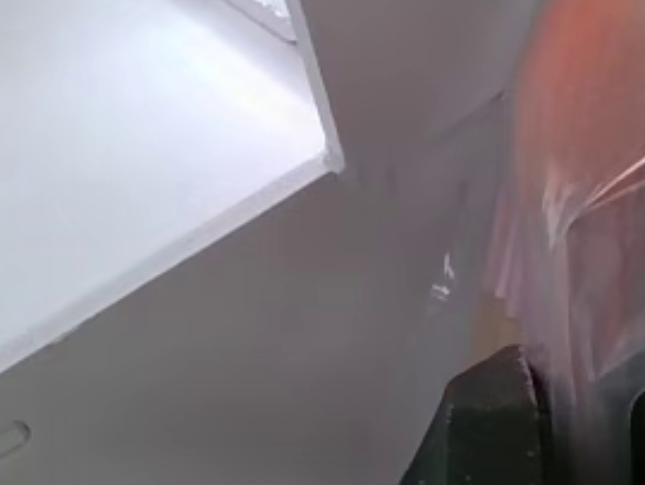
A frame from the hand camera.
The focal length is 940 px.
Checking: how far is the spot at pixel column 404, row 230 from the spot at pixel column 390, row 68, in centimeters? roughly 2.7 cm
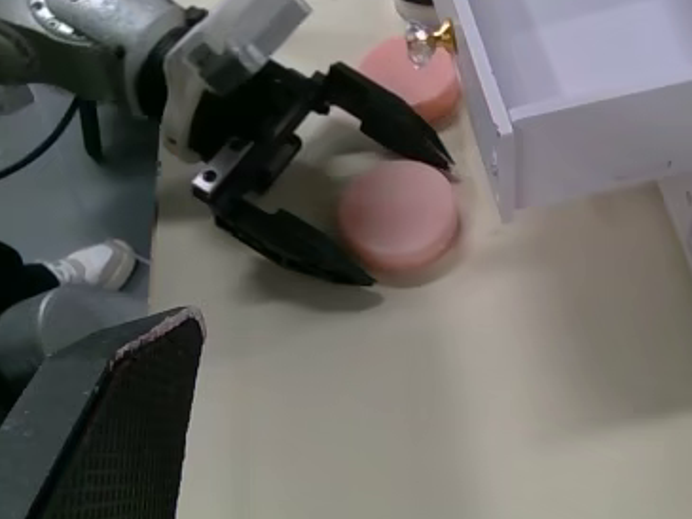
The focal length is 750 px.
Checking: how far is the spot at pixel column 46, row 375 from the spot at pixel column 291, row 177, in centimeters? roughly 30.8 cm
